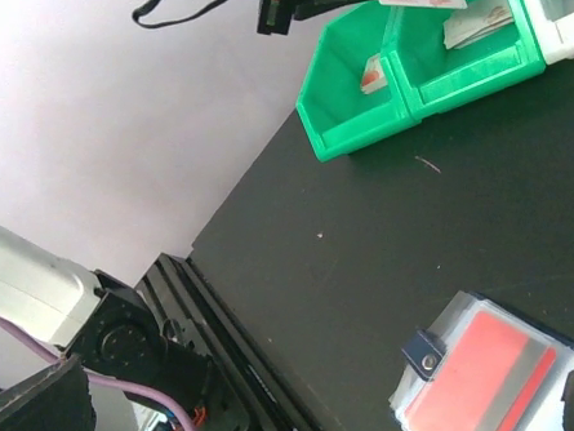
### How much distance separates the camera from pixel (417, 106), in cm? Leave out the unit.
45.0

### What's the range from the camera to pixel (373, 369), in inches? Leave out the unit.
14.6

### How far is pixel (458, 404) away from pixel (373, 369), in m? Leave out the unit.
0.087

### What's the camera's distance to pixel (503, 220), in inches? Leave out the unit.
14.1

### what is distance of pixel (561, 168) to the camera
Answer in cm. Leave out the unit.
34.7

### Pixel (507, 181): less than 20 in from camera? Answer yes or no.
yes

